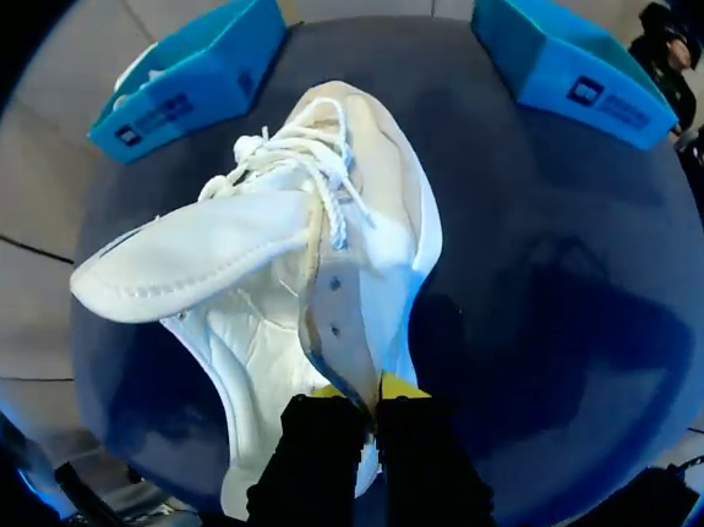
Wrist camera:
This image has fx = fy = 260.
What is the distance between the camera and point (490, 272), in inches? 9.1 inches
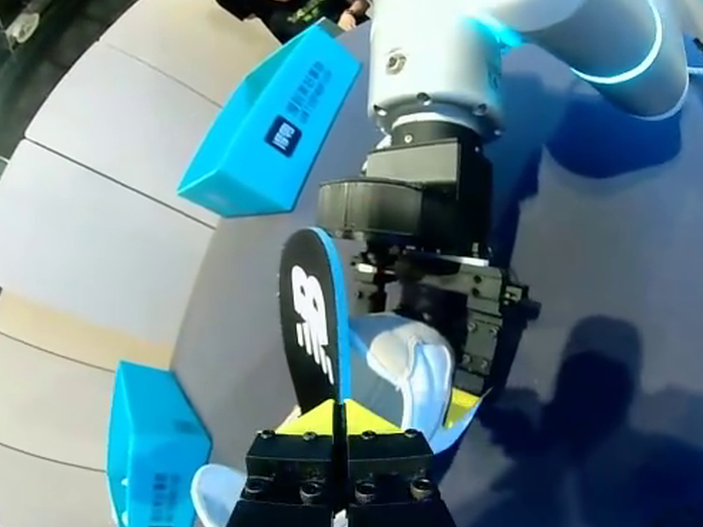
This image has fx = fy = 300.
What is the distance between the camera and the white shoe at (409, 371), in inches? 5.7 inches
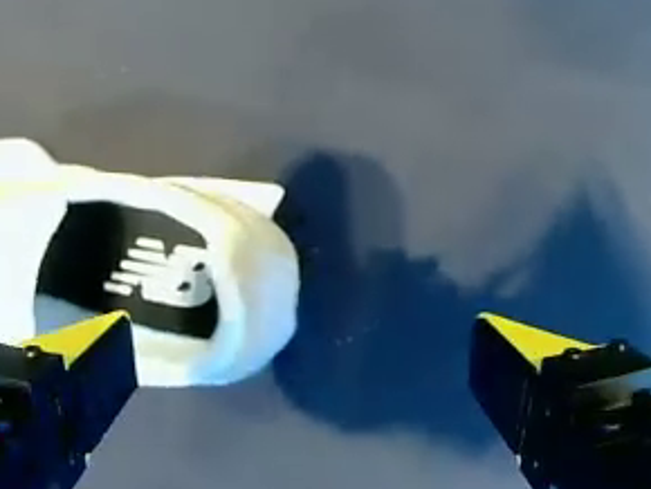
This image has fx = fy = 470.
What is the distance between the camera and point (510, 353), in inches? 3.9 inches
